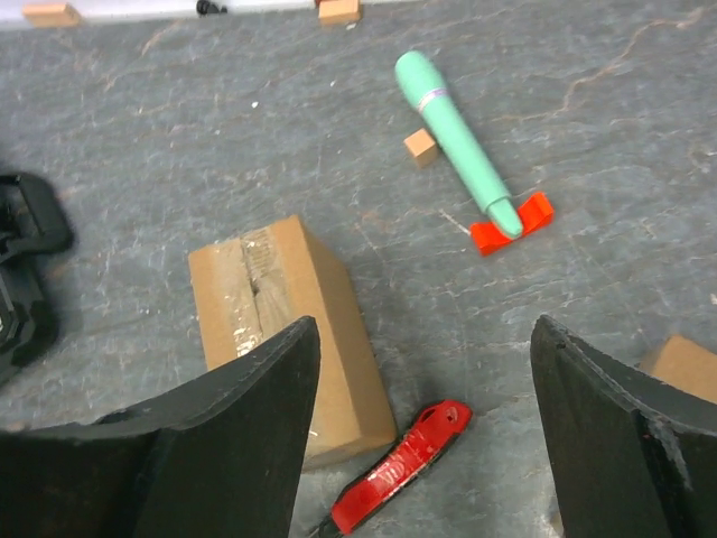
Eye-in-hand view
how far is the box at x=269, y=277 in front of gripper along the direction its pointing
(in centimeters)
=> The box at x=269, y=277 is 14.2 centimeters ahead.
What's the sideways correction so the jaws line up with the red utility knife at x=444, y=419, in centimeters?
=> It's 1.3 centimeters to the right.
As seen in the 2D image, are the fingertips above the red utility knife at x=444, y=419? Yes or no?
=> Yes.
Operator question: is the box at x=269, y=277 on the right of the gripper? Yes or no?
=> No.
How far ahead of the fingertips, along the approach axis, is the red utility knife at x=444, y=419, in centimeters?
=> I'd say 7.6 centimeters.
